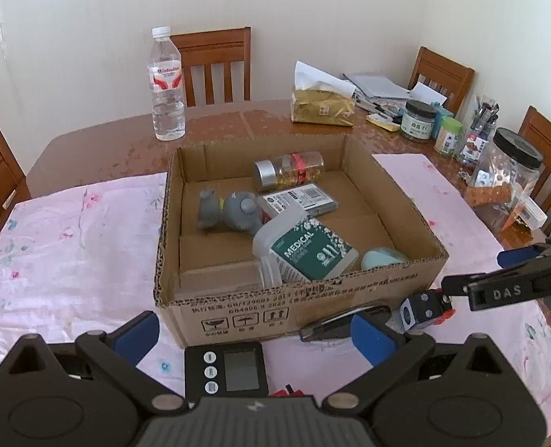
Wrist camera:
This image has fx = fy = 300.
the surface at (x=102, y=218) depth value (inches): 13.9
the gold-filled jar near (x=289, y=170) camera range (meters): 0.369
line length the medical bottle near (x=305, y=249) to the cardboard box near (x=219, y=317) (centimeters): 9.7
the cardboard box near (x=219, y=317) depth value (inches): 8.2
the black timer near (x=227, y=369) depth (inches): 8.7
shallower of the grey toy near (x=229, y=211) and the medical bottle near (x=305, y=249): medical bottle
